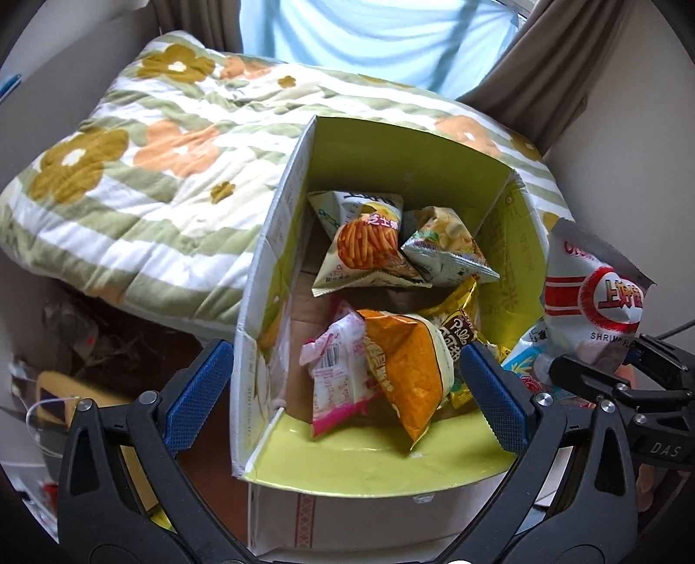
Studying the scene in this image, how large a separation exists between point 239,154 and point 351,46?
3.185 feet

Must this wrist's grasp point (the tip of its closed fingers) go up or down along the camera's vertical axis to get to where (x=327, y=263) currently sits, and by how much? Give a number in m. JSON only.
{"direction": "up", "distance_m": 0.039}

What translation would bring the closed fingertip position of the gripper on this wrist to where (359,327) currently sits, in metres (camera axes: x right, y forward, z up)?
(0.009, 0.083, -0.013)

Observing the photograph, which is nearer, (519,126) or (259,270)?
(259,270)

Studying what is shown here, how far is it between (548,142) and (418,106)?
849 millimetres

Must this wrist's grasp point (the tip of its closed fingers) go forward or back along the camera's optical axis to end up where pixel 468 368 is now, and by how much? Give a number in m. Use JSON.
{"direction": "back", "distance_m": 0.035}

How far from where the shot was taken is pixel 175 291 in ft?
1.37

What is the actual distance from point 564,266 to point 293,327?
238 mm

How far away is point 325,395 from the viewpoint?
0.19 meters

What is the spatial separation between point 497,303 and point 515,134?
1216 millimetres

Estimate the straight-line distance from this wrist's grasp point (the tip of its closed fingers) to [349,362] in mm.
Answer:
83

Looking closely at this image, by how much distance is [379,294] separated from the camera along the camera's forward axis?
28.3 centimetres

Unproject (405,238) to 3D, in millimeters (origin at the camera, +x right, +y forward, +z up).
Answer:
(58, 266, 30)

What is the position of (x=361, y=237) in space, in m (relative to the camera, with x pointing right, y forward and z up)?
(0.012, 0.237, 0.027)

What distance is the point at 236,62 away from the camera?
79.3 cm

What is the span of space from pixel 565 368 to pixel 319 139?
11.26 inches

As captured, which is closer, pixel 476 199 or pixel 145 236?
pixel 476 199

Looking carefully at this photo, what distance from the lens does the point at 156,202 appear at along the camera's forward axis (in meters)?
0.49

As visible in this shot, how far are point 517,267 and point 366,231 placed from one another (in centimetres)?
17.4

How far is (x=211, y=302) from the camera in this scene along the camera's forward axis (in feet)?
1.42

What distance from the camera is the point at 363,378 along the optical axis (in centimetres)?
21.2

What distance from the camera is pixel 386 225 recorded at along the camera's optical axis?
0.24 meters

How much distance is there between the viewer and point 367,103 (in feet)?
2.75

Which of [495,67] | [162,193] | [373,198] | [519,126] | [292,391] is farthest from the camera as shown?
[519,126]

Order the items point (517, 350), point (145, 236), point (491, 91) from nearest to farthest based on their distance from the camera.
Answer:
1. point (517, 350)
2. point (145, 236)
3. point (491, 91)

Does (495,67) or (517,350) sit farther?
(495,67)

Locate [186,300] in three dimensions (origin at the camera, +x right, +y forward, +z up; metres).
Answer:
(-0.295, 0.423, -0.059)
